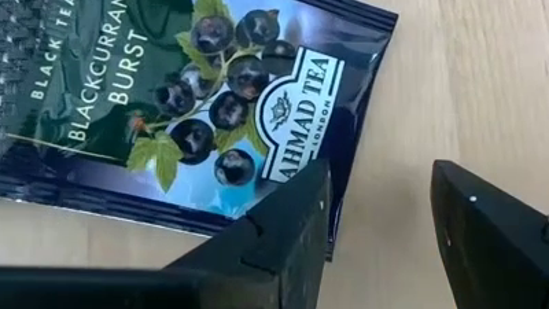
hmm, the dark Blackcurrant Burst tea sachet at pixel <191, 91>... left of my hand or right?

Relative to the end effector, the dark Blackcurrant Burst tea sachet at pixel <191, 91> falls on the left.

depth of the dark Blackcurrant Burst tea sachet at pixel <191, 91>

The range from the camera to the dark Blackcurrant Burst tea sachet at pixel <191, 91> is 9.9 centimeters.

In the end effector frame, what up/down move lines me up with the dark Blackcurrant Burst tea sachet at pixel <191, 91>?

According to the wrist camera, the dark Blackcurrant Burst tea sachet at pixel <191, 91> sits relative to the claw's center line at 2.4 centimeters up.

